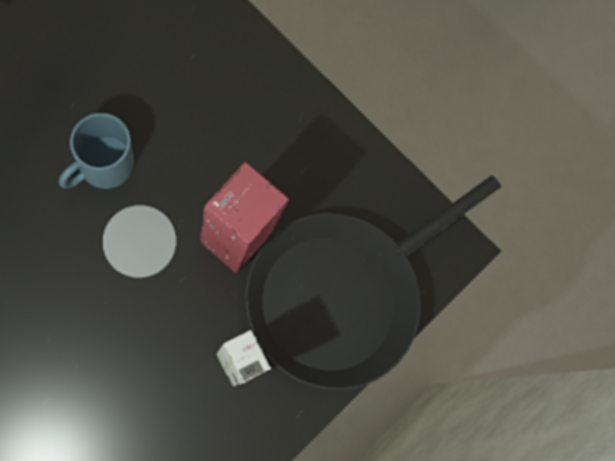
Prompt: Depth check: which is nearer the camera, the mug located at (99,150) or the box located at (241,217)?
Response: box

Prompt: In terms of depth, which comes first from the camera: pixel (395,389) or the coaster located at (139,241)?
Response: coaster located at (139,241)

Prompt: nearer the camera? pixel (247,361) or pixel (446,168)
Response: pixel (247,361)

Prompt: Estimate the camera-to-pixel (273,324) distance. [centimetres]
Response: 114

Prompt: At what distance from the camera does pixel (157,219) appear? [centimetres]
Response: 115

